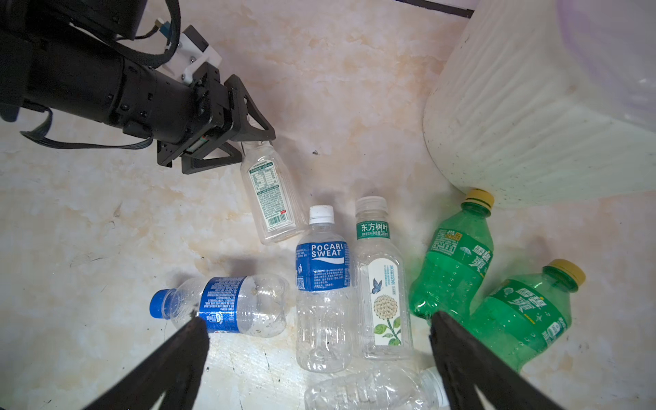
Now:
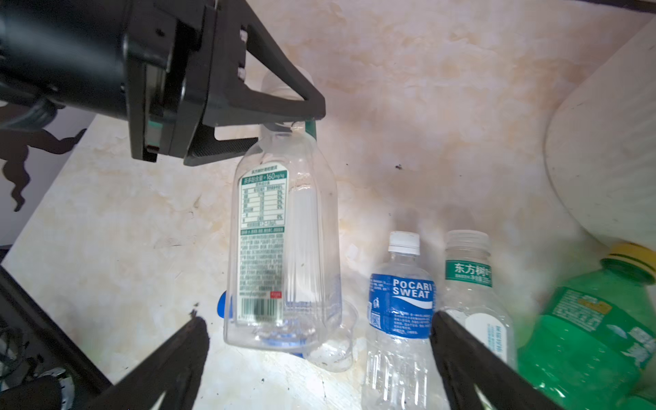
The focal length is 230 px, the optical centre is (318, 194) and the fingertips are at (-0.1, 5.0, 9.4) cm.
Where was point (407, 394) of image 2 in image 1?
[329, 335]
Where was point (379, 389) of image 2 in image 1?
[307, 339]
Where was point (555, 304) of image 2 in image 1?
[432, 242]
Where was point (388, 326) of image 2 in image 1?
[310, 285]
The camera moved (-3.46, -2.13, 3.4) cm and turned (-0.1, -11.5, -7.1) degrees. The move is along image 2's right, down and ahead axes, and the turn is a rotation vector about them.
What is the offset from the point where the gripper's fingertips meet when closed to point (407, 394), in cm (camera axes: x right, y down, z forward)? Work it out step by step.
Match in image 1: (329, 335)
Lens distortion: small
Corrected for the turn = (329, 335) rotated by (0.1, 11.5, 7.1) degrees = (358, 341)
Parallax in y = 341 - 394 = -53 px
Pixels from centre = 341 - 194 = 147 px
Depth = (focal length · move down - pixels from centre · move ahead) / parallax = (230 · (-2.13) - 147 · 3.4) / (-53) = (-489.9 - 499.8) / (-53) = -989.7 / (-53) = 18.7 cm
Right of the camera ≈ 7.2 cm
Down from the camera ≈ 15.2 cm
From the fingertips = (right, down, depth) - fingertips = (7.2, 15.2, 18.7) - (-0.1, 5.0, 9.4) = (7.3, 10.2, 9.3) cm
Would the fingertips close on that exact spot? no
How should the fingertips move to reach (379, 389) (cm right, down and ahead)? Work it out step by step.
Match in image 1: (307, 339)
Lens distortion: small
Corrected for the turn = (307, 339) rotated by (0.1, 11.5, 7.1) degrees = (335, 339)
Parallax in y = 339 - 389 = -50 px
Pixels from centre = 339 - 194 = 145 px
Depth = (focal length · move down - pixels from centre · move ahead) / parallax = (230 · (-2.13) - 145 · 3.4) / (-50) = (-489.9 - 493) / (-50) = -982.9 / (-50) = 19.7 cm
Right of the camera ≈ 5.2 cm
Down from the camera ≈ 15.6 cm
From the fingertips = (right, down, depth) - fingertips = (5.2, 15.6, 19.7) - (-0.1, 5.0, 9.4) = (5.3, 10.6, 10.3) cm
Would the fingertips close on that exact spot? no
